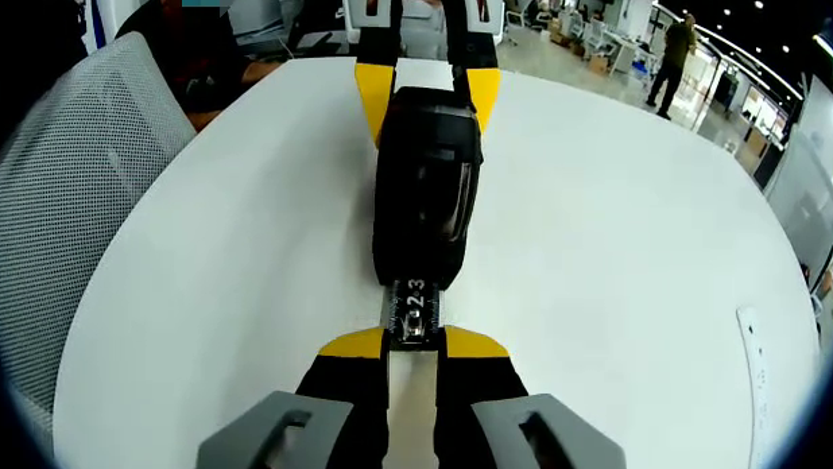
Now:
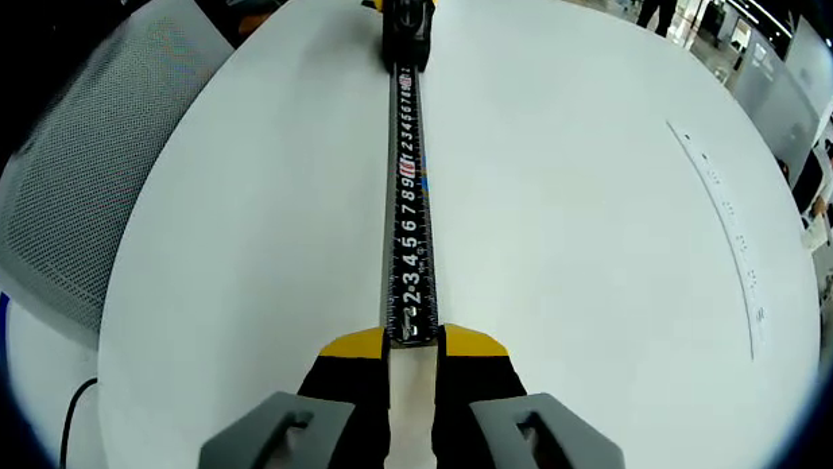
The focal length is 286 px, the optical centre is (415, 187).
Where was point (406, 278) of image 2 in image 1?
moved
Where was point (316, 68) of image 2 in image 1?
[272, 230]
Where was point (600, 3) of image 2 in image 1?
[621, 80]
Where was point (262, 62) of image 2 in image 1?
[211, 181]
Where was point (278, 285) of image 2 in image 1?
out of view
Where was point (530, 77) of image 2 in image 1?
[606, 292]
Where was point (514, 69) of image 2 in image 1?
[585, 275]
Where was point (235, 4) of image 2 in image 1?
[245, 45]
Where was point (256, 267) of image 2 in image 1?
out of view
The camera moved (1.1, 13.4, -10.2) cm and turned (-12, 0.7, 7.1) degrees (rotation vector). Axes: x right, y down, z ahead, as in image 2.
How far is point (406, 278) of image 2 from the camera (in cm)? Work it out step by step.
Same point in image 1: it moved, so can't triangulate
Depth: about 13.5 cm
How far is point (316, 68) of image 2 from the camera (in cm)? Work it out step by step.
Same point in image 1: (272, 230)
Lens distortion: too large to triangulate
Depth: about 27.8 cm
